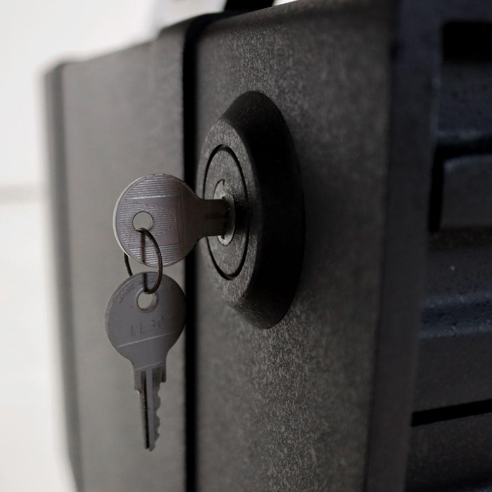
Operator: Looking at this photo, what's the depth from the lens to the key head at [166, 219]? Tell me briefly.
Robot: 20.1 cm.
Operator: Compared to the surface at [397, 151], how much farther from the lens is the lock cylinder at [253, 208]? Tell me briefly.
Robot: Looks like 3.2 cm.
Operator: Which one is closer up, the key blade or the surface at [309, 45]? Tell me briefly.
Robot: The surface at [309, 45].
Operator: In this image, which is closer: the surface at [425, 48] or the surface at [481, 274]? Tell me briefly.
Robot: It looks like the surface at [425, 48] is nearer.
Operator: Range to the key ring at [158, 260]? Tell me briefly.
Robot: About 20.0 cm from the camera.
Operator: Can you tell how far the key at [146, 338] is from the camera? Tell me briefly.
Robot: It's roughly 20.8 cm from the lens.
